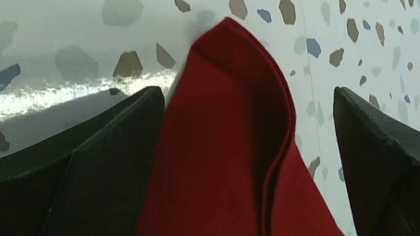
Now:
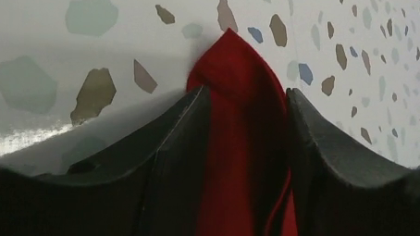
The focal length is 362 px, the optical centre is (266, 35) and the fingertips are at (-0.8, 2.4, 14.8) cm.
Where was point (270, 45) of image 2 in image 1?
[278, 24]
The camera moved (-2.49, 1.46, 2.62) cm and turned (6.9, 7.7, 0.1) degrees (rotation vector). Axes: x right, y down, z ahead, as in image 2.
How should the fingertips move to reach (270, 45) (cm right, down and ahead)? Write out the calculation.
Same point in image 1: (278, 24)
Lens distortion: small
Corrected for the turn = (278, 24) rotated by (-6.9, -7.7, -0.1) degrees = (229, 68)
Disparity in x = 229 - 270 = -41 px
Pixels from centre = 229 - 266 = -37 px
Depth = (focal length × move right - pixels from centre × move ahead) / disparity = (362 × (-2.49) - (-37) × 2.62) / (-41) = (-901.38 - (-96.94)) / (-41) = -804.44 / (-41) = 19.6 cm
Right of the camera = (x - centre x) × depth / focal length = (270 - 266) × 19.6 / 362 = 0.2 cm
Down from the camera = (y - centre y) × depth / focal length = (45 - 35) × 19.6 / 362 = 0.5 cm
From the fingertips = (right, down, depth) - fingertips = (0.2, 0.5, 19.6) - (-0.8, 2.4, 14.8) = (1.0, -1.9, 4.8) cm
Between the fingers? no
